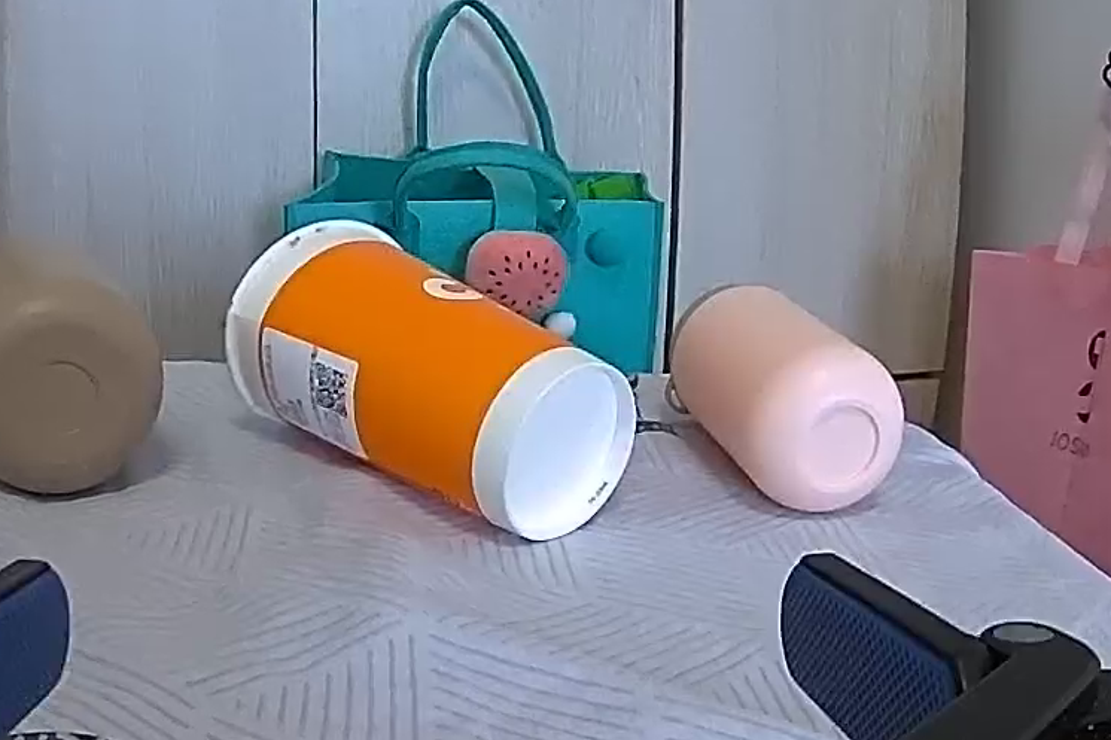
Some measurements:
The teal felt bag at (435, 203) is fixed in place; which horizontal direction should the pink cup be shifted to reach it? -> left
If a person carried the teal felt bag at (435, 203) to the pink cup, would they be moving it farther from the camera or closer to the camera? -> closer
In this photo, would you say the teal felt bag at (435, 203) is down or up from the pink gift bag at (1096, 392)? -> up
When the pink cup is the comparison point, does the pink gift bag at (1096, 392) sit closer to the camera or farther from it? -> farther
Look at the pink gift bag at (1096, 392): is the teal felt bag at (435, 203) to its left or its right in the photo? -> left
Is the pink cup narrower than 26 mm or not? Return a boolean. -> false
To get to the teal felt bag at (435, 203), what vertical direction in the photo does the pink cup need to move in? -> up
